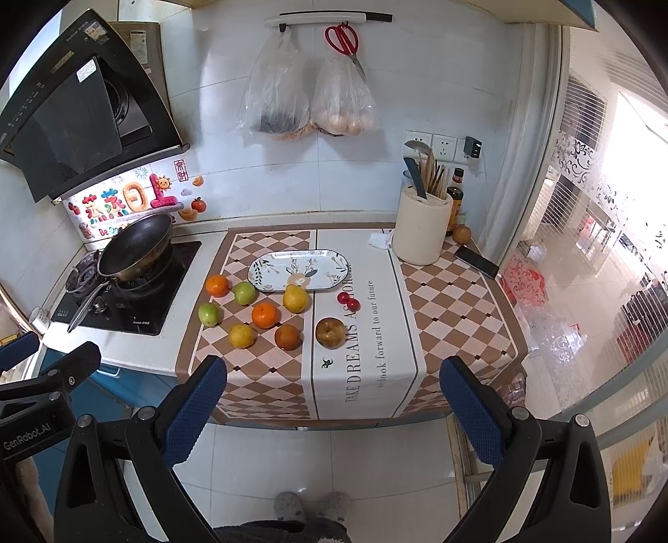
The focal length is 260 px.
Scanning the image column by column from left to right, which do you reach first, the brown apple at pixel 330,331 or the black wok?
the black wok

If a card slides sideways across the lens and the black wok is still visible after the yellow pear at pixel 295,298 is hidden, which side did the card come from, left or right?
right

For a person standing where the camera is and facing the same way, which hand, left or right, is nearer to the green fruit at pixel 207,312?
left

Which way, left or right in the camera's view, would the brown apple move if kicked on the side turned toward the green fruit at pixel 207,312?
right

